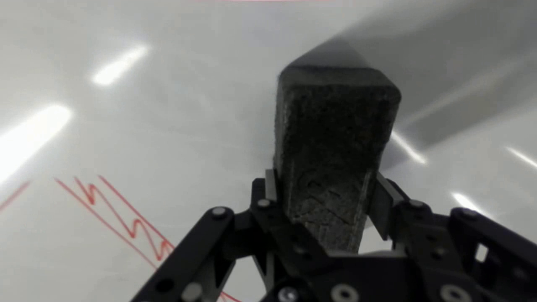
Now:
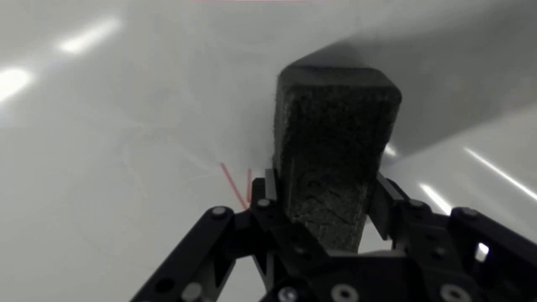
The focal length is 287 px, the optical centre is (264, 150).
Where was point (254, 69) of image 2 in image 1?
[181, 230]
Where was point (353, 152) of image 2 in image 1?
moved
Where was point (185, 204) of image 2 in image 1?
out of view
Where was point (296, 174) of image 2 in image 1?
moved
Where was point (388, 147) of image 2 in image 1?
hidden
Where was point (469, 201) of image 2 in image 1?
out of view
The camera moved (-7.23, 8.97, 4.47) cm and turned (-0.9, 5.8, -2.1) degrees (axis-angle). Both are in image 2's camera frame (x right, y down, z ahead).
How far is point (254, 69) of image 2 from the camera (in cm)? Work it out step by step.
Match in image 1: (181, 230)
Lens distortion: small
Without the rotation = (181, 230) rotated by (0.9, -5.8, 2.1) degrees = (146, 224)
Shift in y = 224 - 69 = 155 px
Pixels from centre = 224 - 150 = 74 px
Depth = (focal length * move down - pixels from centre * move ahead) / shift = (287 * 8.97 - 74 * 4.47) / 155 = (2574.39 - 330.78) / 155 = 2243.61 / 155 = 14.5 cm
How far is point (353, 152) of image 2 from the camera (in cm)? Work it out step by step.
Match in image 1: it moved, so can't triangulate
Depth ≈ 13.0 cm
